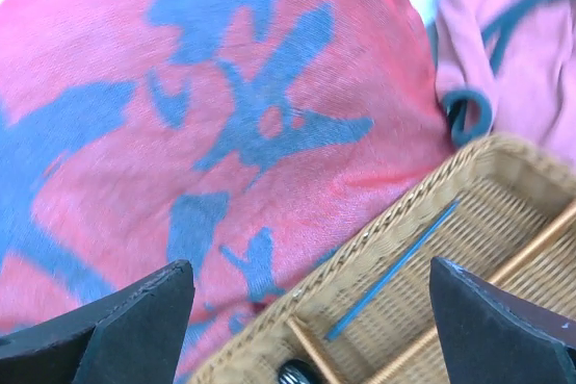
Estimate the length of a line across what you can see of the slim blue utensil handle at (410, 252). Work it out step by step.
Real size ≈ 19.1 cm
Endpoints: (327, 340), (458, 202)
Apparent size = √((458 - 327)² + (340 - 202)²) = 190 px
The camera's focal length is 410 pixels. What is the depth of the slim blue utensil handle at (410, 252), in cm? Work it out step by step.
Distance = focal length × real size / apparent size = 410 × 19.1 / 190 = 41.2 cm
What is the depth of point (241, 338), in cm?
35.8
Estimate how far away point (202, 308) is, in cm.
31.8
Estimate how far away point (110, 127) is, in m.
0.26
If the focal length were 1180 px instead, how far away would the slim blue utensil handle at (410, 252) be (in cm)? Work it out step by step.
Distance = focal length × real size / apparent size = 1180 × 19.1 / 190 = 118.6 cm
